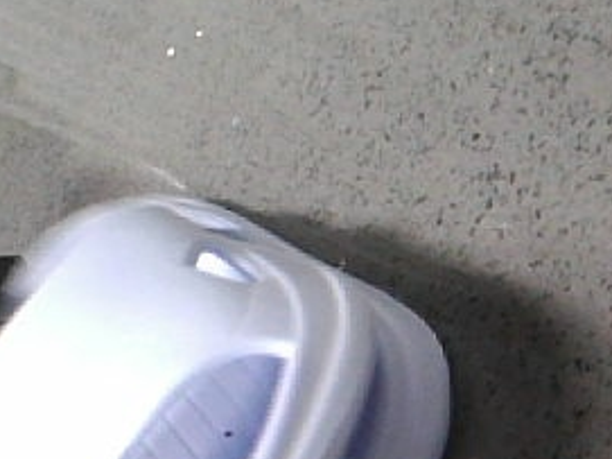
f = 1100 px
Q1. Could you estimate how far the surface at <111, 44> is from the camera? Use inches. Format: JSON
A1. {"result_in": 24.4}

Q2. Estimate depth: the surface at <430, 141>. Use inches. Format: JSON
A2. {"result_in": 13.2}

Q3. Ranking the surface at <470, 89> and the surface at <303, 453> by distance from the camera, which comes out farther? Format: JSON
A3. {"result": "surface at <470, 89>"}

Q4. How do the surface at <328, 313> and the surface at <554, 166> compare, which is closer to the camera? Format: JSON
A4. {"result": "surface at <328, 313>"}

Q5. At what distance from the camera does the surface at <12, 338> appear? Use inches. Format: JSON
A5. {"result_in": 10.9}

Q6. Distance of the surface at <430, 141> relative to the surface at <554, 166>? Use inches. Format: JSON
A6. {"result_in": 2.2}

